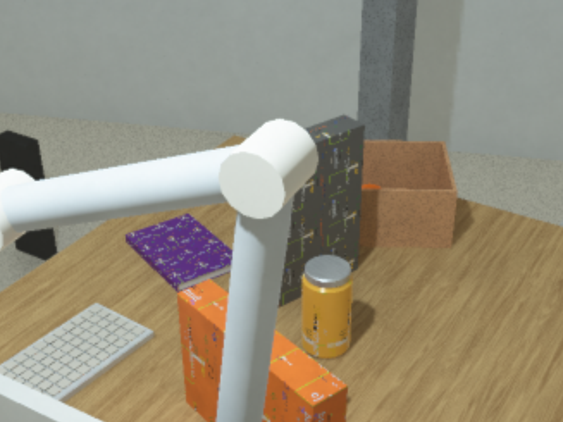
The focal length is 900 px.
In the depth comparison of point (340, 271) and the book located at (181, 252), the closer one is point (340, 271).
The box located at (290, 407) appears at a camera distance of 107 centimeters.
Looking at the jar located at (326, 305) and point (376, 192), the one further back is point (376, 192).
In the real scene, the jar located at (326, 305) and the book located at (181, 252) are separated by 39 centimeters, point to point.
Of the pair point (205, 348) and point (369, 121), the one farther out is point (369, 121).
